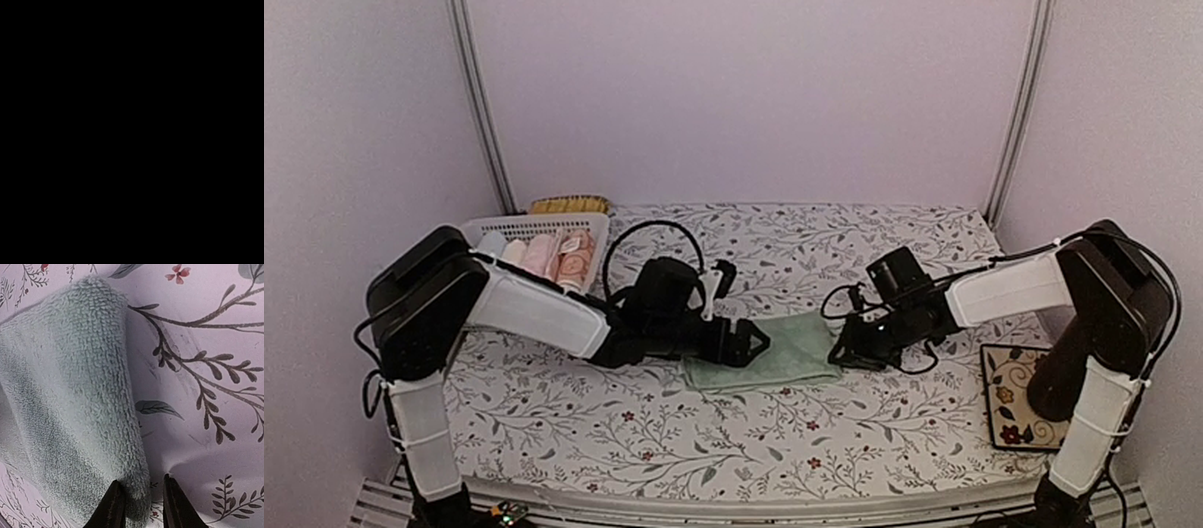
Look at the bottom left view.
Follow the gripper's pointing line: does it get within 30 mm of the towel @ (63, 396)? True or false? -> false
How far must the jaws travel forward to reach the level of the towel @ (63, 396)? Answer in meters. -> 0.030 m
